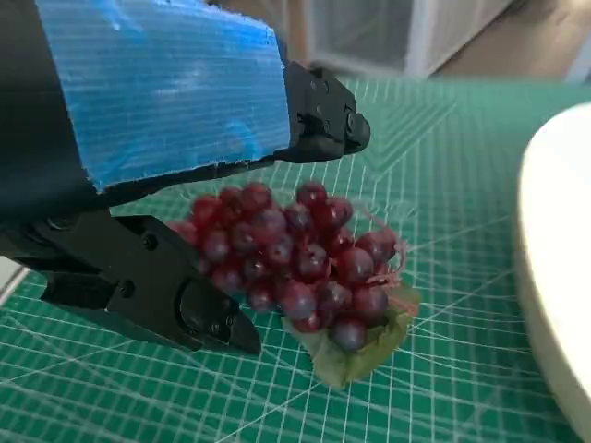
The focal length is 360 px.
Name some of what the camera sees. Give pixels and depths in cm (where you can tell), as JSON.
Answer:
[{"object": "grapes", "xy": [299, 259], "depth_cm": 16.7}, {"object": "plate", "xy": [563, 232]}]

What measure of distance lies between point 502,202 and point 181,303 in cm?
22.9

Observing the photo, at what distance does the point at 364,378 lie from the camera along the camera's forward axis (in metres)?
0.175

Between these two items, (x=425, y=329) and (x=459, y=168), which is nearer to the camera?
(x=425, y=329)

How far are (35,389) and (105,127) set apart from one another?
20.0 centimetres

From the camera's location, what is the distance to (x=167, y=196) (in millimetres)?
281

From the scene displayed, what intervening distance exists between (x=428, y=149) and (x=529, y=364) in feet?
0.566

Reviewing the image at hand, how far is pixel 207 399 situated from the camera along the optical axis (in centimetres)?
17.6

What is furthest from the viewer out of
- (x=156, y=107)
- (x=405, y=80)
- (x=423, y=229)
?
(x=405, y=80)

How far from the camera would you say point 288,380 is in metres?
0.179

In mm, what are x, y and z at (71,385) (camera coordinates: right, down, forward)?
(-116, 84, 187)

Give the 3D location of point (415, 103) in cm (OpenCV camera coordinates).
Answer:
(11.3, -11.2, 33.7)

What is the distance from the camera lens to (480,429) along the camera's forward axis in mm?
156

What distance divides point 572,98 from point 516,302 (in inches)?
9.48

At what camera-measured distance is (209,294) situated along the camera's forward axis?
9.9cm

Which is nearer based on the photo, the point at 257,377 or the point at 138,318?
the point at 138,318

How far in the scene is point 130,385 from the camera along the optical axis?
185 mm

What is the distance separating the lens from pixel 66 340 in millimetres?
205
